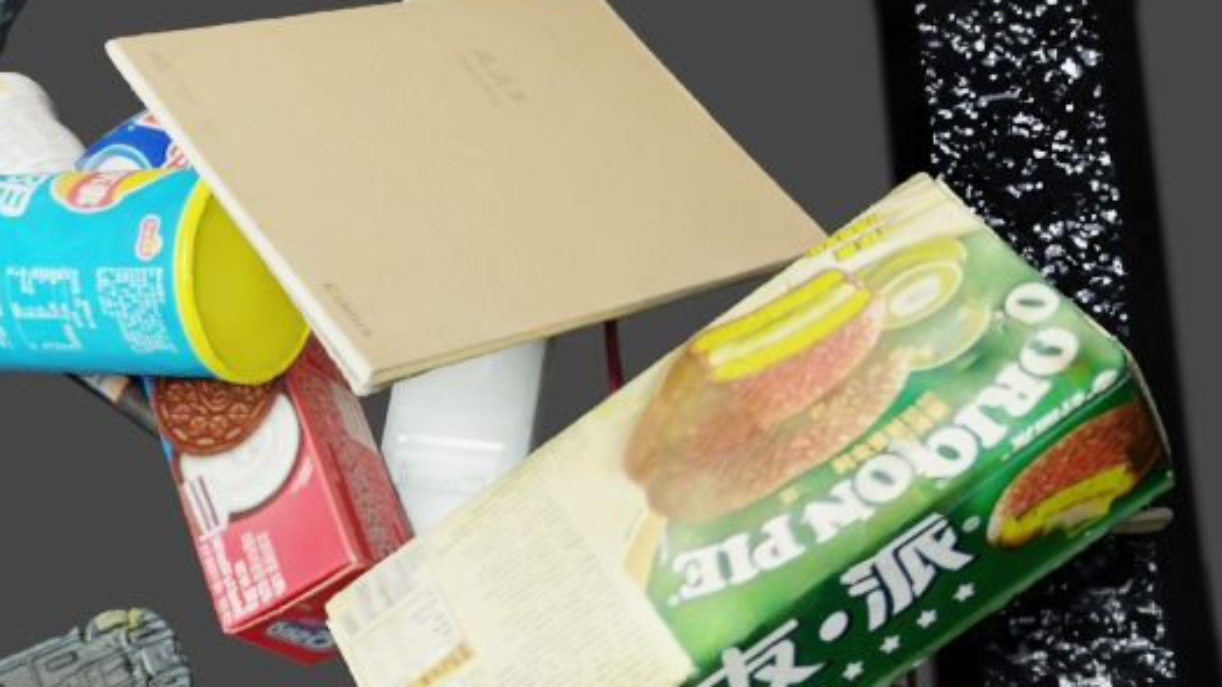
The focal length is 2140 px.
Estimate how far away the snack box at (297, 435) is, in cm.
75.2
